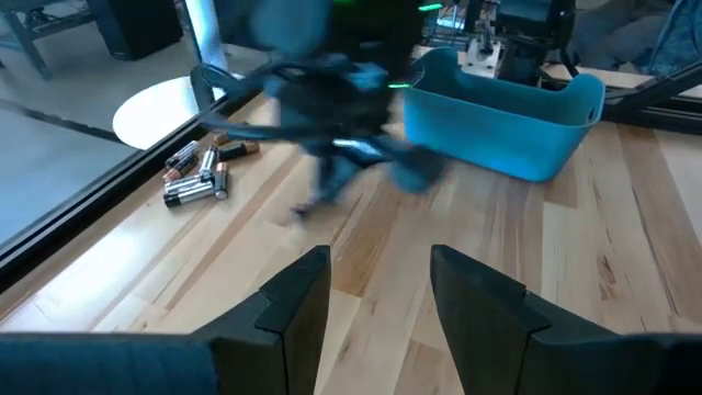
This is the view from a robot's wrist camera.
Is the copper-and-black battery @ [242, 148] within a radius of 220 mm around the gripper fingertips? no
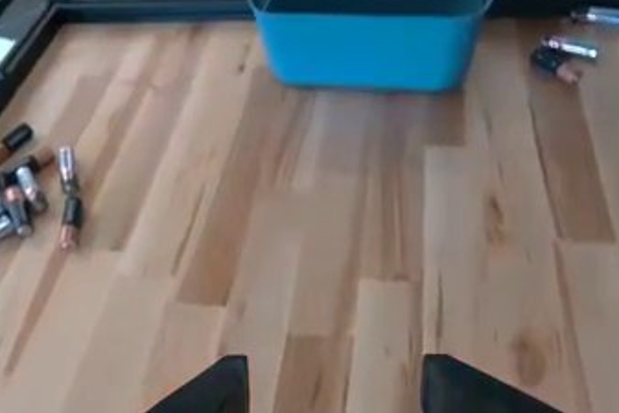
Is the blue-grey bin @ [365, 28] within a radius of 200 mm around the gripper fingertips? no
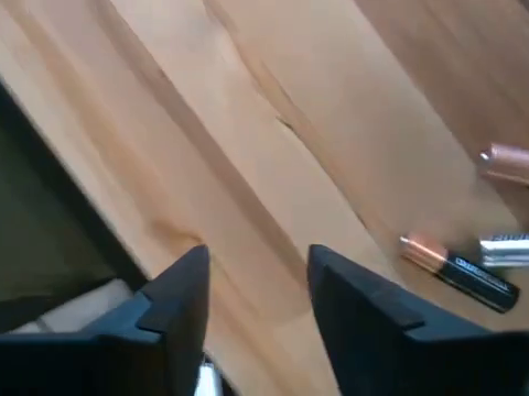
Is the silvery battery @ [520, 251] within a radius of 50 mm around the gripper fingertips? no
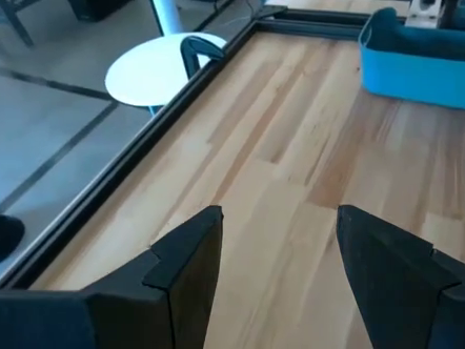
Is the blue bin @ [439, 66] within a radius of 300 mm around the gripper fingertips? no
